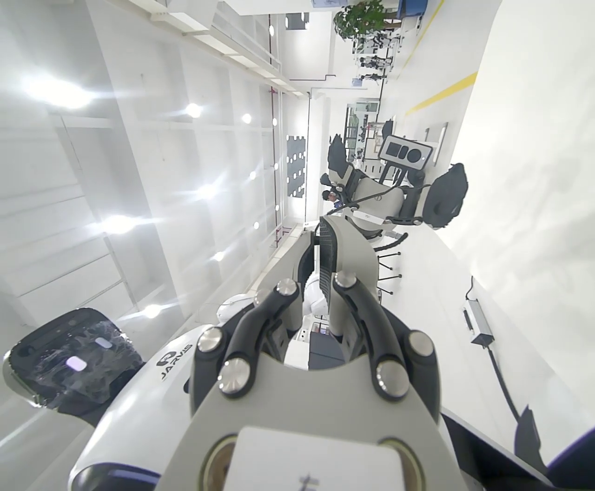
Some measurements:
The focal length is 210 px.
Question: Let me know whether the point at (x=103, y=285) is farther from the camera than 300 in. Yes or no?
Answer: no

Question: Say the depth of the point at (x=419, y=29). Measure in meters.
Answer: about 3.910 m

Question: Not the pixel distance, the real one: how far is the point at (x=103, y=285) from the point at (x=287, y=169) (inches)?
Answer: about 233.3 in

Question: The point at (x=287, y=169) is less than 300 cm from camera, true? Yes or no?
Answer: no

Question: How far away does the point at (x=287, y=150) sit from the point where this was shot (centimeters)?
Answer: about 763.2 cm

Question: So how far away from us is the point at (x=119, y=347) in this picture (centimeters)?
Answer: about 49.8 cm

